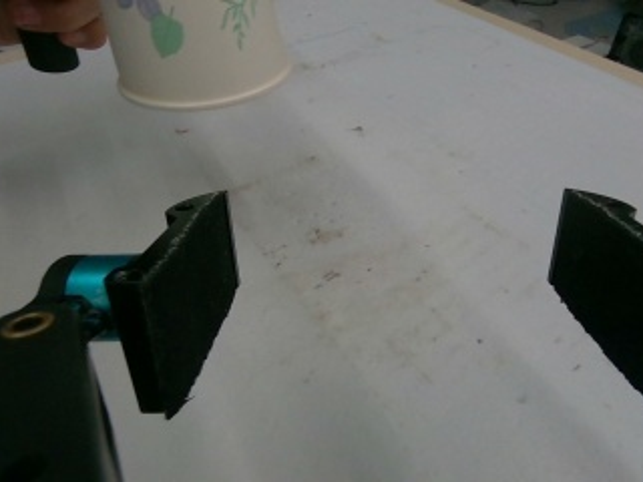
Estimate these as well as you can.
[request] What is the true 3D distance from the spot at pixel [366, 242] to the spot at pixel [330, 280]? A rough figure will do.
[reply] Somewhere around 0.03 m.
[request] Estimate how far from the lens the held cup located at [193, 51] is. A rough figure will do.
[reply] The depth is 0.16 m.
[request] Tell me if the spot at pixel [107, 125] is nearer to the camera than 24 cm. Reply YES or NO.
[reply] NO.
